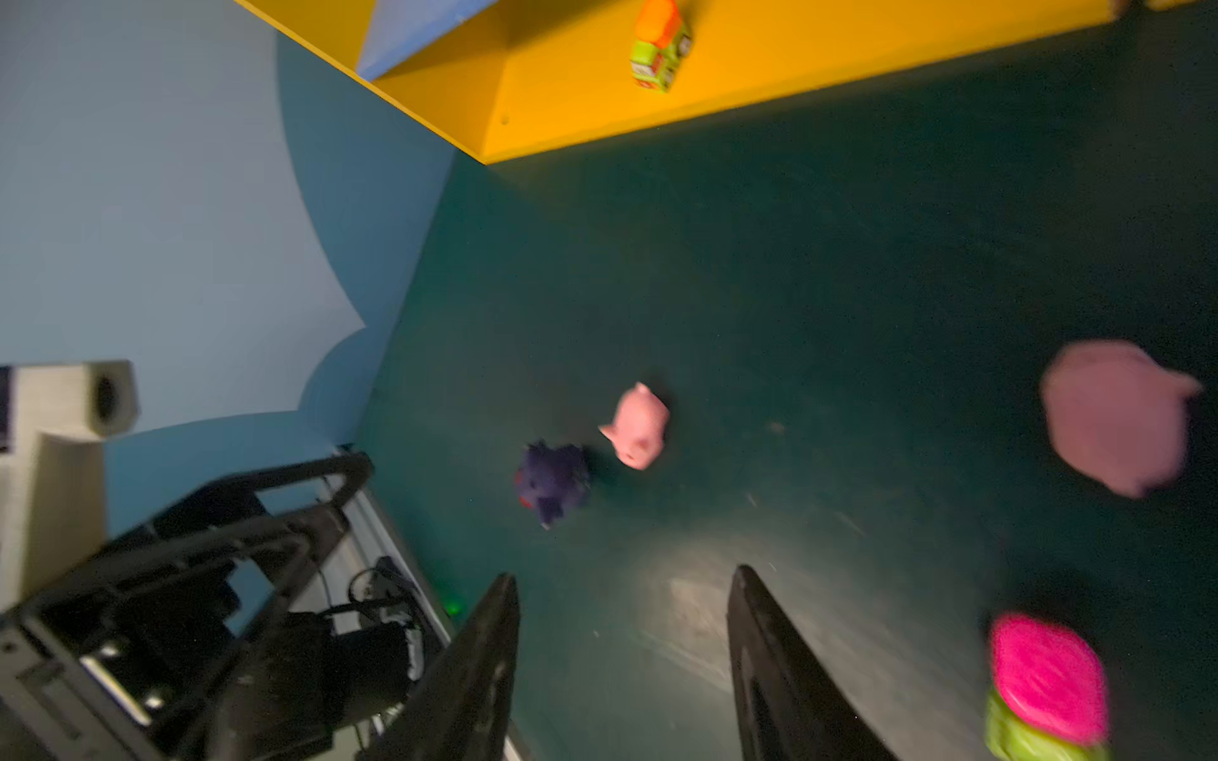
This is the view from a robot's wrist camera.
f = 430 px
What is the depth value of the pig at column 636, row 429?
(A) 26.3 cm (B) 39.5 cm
(A) 26.3 cm

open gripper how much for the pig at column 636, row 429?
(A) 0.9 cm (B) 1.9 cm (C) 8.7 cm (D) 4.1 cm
(D) 4.1 cm

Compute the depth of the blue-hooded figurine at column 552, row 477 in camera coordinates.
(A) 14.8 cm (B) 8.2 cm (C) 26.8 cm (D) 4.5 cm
(C) 26.8 cm

